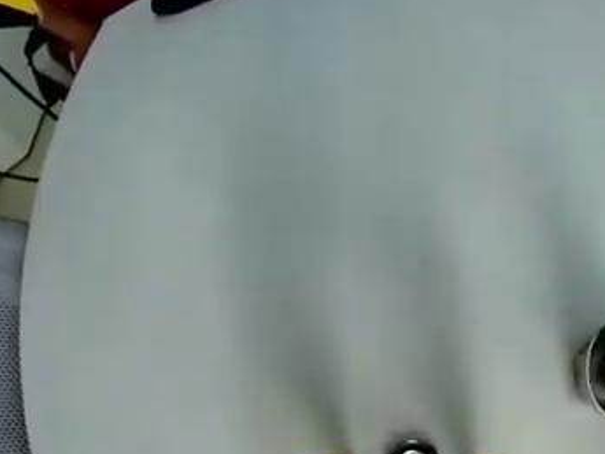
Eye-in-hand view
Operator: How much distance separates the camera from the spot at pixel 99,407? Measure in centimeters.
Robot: 14.7 cm
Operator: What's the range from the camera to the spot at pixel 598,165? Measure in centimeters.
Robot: 13.2 cm
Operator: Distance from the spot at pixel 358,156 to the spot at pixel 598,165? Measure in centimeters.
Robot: 11.3 cm
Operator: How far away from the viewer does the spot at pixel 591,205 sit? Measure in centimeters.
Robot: 12.6 cm
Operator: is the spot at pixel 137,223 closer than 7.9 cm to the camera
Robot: no
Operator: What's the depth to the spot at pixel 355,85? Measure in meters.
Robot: 0.181 m
